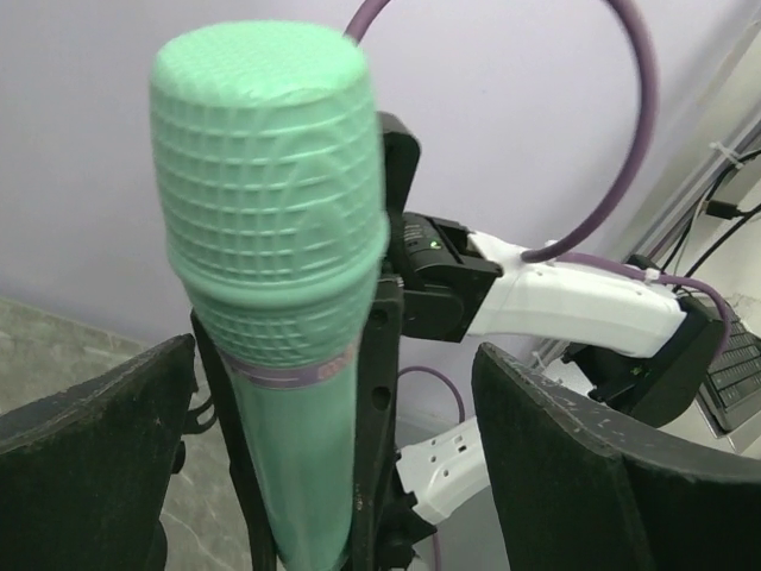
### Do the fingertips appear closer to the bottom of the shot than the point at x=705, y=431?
No

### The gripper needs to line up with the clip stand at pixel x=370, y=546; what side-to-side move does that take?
Right: 0.013 m

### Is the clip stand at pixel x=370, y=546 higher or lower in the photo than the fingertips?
Lower

